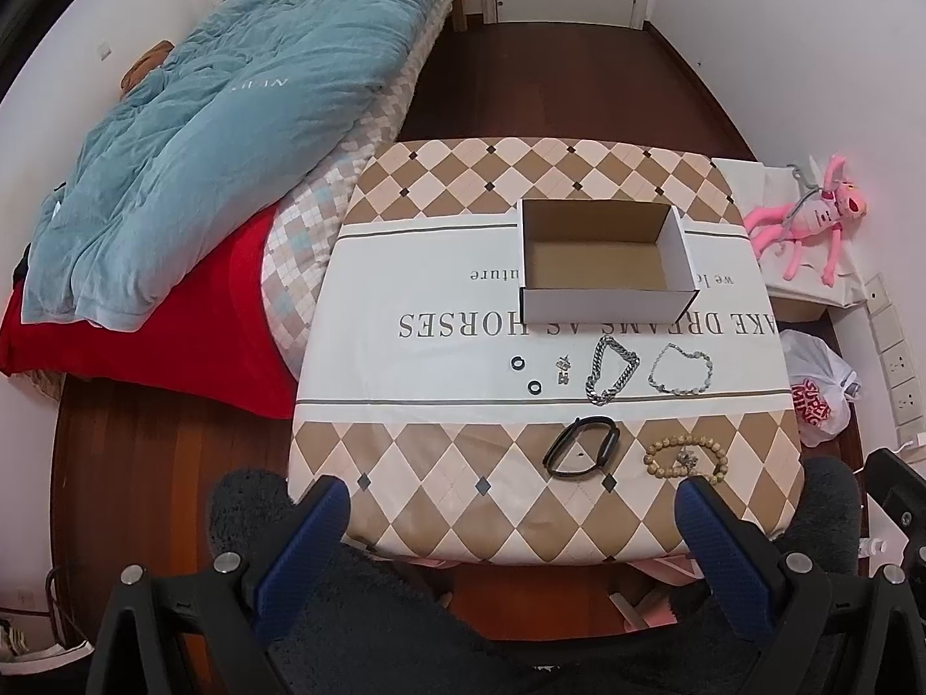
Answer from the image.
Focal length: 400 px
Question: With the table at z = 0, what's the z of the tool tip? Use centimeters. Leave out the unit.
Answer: 24.6

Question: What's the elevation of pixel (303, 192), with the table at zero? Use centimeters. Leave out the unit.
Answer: 3.5

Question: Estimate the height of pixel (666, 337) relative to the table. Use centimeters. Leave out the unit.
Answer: 0.0

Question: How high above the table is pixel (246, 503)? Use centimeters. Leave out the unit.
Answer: 3.8

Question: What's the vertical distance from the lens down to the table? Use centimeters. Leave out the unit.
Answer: 38.0

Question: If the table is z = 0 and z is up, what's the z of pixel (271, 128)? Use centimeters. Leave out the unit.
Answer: 13.9

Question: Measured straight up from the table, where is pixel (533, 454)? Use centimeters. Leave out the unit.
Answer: 0.0

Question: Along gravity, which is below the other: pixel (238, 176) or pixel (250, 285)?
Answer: pixel (250, 285)

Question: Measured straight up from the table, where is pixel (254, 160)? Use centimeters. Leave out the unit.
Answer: 12.6

